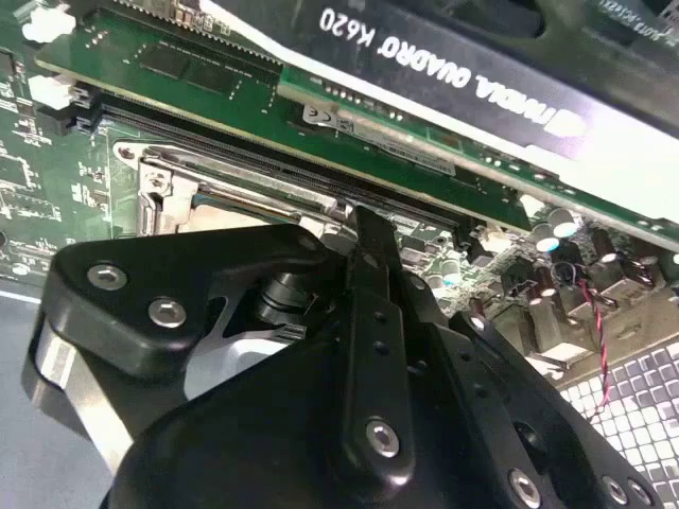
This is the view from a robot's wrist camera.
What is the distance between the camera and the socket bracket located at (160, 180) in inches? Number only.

6.1

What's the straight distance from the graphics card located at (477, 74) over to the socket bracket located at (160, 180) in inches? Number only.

5.2

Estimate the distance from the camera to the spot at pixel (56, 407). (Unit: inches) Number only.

3.1

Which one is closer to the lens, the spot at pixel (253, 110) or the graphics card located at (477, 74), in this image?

graphics card located at (477, 74)

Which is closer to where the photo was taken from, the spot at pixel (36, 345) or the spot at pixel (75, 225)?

spot at pixel (36, 345)

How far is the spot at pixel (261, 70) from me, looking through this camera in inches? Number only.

4.8

